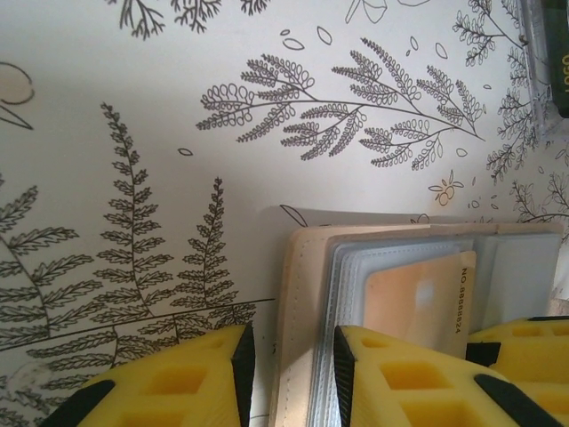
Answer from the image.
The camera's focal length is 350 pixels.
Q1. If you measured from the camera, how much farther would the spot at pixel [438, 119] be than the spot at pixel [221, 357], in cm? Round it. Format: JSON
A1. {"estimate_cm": 5}

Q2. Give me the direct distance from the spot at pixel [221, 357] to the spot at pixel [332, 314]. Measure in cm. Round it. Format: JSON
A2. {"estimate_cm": 4}

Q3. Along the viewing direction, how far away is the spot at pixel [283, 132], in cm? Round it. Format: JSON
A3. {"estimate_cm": 9}

